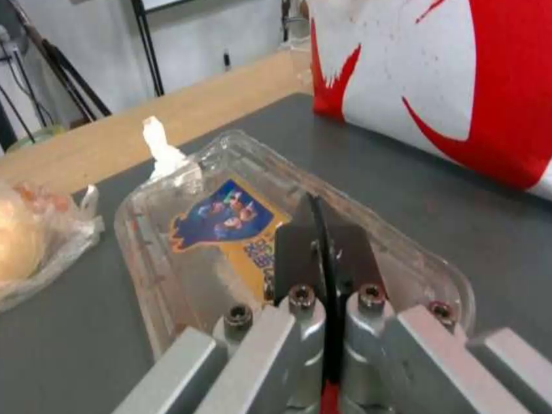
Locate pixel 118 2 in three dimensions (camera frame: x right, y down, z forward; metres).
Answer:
(-1.150, -1.120, 2.365)

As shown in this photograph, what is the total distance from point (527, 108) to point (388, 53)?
0.315 ft

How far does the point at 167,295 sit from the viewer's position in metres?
0.200

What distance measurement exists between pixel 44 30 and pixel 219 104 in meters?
2.413

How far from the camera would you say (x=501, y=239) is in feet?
0.626

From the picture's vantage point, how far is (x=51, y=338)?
19.1cm

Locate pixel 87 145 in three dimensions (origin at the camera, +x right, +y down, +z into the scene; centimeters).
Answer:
(-26.2, -6.4, 45.0)

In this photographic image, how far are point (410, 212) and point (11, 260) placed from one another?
27.9 centimetres

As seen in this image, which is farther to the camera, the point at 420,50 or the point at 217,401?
the point at 420,50

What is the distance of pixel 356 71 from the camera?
0.924 feet

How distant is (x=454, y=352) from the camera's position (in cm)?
7.2

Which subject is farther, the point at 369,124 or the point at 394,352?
the point at 369,124

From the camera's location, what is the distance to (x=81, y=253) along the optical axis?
0.247 m

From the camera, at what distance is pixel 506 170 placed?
8.03 inches

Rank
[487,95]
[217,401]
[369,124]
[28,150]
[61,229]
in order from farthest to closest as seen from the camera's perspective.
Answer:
[28,150], [369,124], [61,229], [487,95], [217,401]

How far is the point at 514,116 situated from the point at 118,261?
0.887 ft

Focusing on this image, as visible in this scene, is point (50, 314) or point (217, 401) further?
point (50, 314)

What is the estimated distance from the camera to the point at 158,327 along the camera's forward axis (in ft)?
0.595

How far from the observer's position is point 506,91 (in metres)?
0.179

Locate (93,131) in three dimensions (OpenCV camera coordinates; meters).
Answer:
(-0.279, -0.086, 0.494)

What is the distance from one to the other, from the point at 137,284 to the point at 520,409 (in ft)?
0.670

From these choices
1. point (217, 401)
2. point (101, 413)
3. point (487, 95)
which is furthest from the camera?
point (487, 95)

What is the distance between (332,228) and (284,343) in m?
0.056
